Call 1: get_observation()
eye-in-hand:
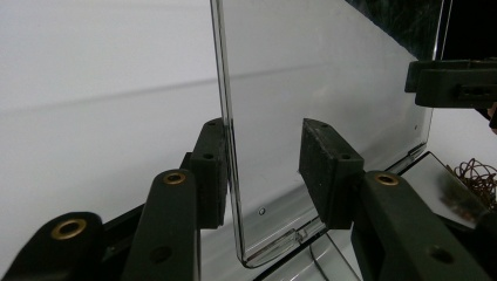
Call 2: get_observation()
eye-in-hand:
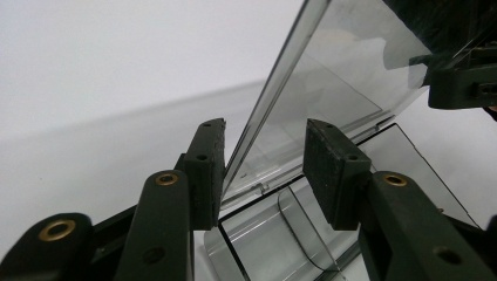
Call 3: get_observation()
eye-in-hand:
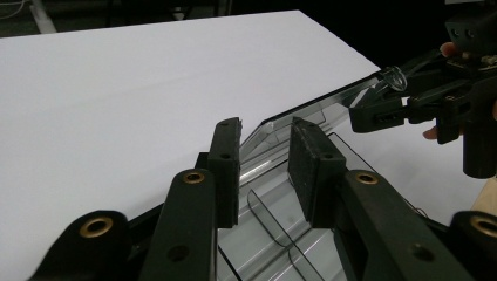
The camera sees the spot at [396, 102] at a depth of 20.2 cm.
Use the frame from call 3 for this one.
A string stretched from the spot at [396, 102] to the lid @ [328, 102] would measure 5.3 cm.
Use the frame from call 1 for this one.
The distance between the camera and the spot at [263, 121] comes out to 9.8 cm.
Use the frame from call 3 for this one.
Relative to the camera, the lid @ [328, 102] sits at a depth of 22.6 cm.
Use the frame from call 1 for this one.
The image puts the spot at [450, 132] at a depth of 33.1 cm.
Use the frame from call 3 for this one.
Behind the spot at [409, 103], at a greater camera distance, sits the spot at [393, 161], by 15.8 cm.
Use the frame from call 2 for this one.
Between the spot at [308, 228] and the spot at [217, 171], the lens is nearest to the spot at [217, 171].
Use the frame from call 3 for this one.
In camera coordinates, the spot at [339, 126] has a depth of 37.2 cm.
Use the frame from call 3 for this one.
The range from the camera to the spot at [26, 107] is 26.0 cm.
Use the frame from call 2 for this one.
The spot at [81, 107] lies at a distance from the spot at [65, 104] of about 0.9 cm.
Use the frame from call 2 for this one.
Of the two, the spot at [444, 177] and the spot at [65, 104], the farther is the spot at [444, 177].
